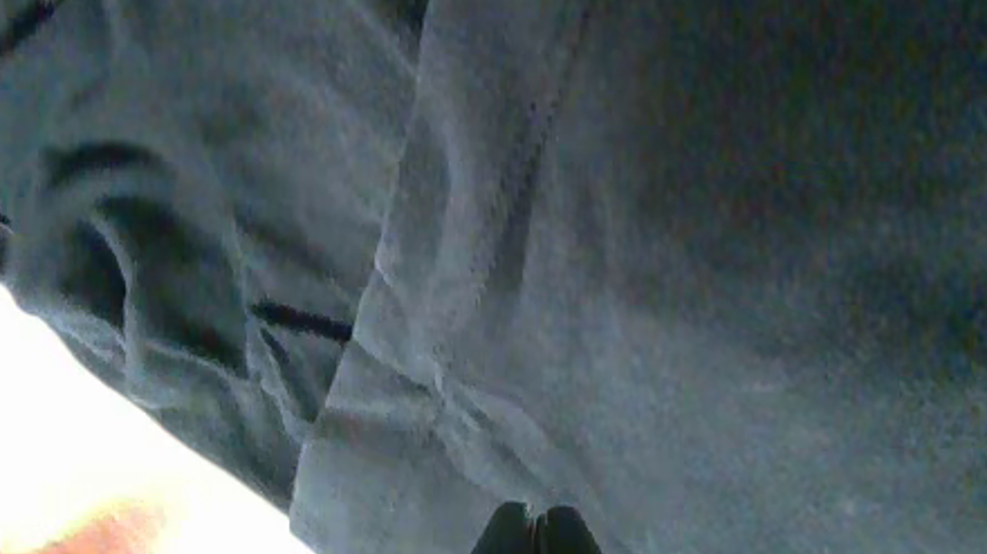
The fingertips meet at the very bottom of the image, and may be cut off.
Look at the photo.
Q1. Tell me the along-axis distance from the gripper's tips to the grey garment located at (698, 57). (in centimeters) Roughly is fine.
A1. About 3 cm.

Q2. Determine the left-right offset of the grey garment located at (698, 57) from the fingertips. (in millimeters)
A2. Right 22 mm.

